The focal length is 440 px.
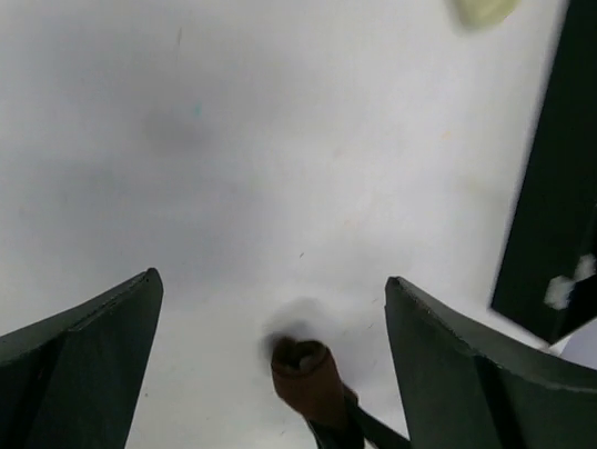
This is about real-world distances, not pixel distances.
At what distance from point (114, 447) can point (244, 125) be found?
0.187 m

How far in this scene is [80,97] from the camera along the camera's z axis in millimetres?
204

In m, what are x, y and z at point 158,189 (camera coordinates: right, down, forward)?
(-0.079, -0.020, 0.242)

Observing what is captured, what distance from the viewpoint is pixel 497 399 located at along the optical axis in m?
0.069

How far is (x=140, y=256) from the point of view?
0.820 ft

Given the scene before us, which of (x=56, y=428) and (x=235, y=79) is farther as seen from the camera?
(x=235, y=79)

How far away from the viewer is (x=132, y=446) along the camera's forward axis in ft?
0.981

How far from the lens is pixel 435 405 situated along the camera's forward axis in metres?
0.098

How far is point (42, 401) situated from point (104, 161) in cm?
16.6

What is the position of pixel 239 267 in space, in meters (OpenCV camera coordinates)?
(-0.040, 0.029, 0.292)

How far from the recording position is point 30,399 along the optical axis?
0.243 feet

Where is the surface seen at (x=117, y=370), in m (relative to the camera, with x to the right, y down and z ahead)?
(-0.047, 0.038, 0.111)

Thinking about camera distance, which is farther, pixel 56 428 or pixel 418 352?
pixel 418 352

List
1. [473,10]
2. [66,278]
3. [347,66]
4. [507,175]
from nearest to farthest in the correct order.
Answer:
[66,278] < [347,66] < [473,10] < [507,175]

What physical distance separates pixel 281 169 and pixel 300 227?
0.048 metres

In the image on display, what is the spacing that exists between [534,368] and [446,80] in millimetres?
301

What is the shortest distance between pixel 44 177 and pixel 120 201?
38 mm

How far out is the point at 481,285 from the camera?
479 millimetres

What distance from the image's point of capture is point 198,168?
250 mm

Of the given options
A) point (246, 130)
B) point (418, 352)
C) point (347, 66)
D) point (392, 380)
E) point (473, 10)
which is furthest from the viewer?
point (392, 380)

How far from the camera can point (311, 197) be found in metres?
0.303

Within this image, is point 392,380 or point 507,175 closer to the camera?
point 507,175

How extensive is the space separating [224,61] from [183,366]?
20.0cm
